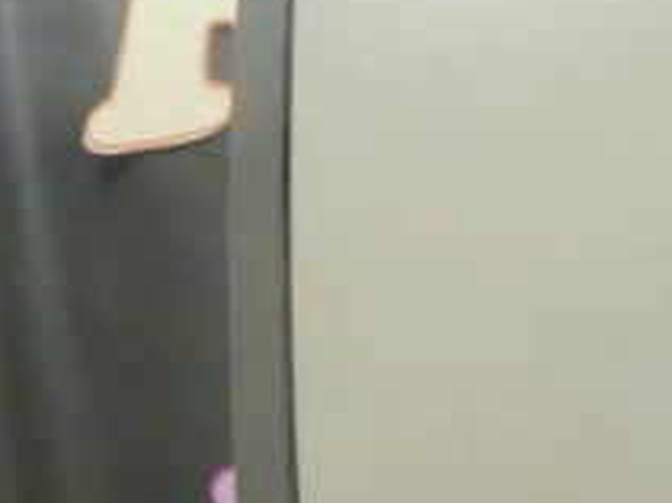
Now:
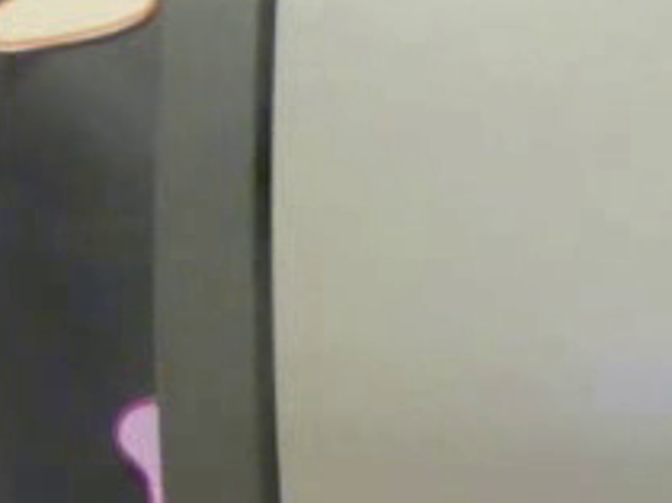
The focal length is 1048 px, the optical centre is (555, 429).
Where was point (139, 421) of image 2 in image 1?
[225, 484]
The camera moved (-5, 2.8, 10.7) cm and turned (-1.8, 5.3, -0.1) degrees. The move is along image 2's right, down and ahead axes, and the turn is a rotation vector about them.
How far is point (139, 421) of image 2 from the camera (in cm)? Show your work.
In image 1: (225, 484)
Lens distortion: too large to triangulate
Estimated depth ≈ 68.0 cm
